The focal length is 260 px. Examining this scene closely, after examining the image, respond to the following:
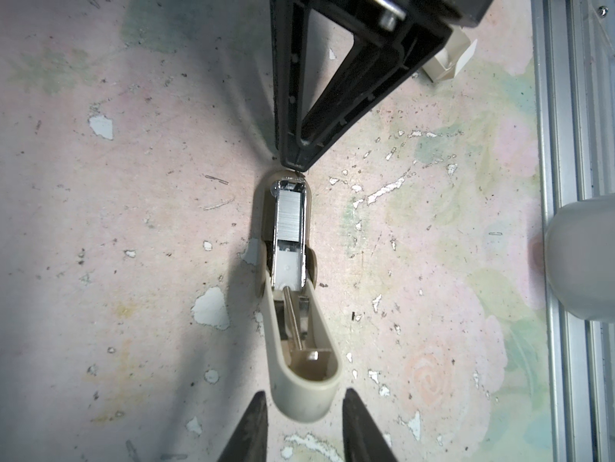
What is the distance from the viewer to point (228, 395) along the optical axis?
128mm

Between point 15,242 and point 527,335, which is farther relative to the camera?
point 527,335

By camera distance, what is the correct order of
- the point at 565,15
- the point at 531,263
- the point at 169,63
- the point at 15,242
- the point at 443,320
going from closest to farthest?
the point at 15,242 → the point at 169,63 → the point at 443,320 → the point at 531,263 → the point at 565,15

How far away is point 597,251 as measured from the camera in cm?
18.0

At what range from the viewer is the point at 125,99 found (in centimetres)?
13.5

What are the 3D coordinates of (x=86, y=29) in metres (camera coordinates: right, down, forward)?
(-0.110, -0.093, 0.135)

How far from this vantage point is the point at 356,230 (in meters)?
0.163

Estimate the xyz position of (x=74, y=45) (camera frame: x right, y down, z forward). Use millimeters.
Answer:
(-114, -85, 133)

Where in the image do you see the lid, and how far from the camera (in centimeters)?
(302,384), 7.2 centimeters

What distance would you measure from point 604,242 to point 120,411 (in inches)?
11.94

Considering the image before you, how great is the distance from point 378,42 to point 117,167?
0.418 ft

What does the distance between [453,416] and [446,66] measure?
0.741 feet

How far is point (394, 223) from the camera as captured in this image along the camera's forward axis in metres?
0.172

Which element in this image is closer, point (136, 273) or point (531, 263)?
point (136, 273)

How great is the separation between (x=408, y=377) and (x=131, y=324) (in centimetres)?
16.1

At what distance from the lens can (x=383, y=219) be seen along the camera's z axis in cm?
17.0

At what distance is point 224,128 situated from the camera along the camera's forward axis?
148mm

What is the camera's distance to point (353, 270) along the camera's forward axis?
0.158m
